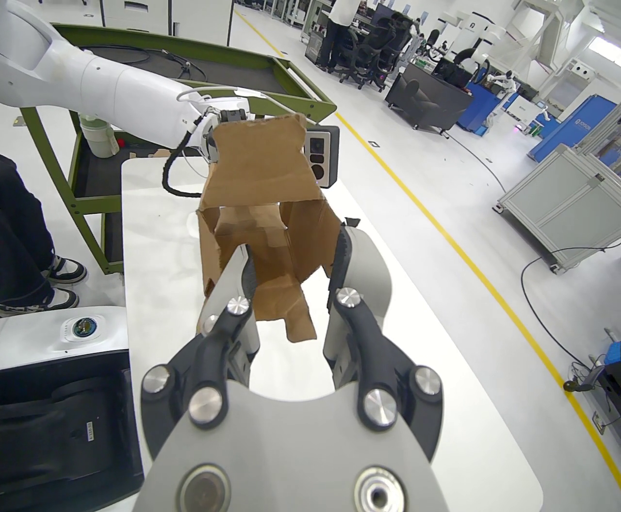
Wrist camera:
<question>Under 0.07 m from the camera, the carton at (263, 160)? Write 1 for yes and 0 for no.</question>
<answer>0</answer>
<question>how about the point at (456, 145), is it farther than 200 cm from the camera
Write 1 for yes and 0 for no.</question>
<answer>1</answer>
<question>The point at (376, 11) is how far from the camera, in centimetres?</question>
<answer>Roughly 342.7 cm</answer>
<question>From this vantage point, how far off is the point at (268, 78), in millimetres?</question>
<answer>Roughly 785 mm</answer>
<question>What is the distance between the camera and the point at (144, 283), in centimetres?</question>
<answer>Roughly 40.5 cm</answer>
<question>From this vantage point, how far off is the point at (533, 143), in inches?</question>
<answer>Roughly 180.6 in</answer>
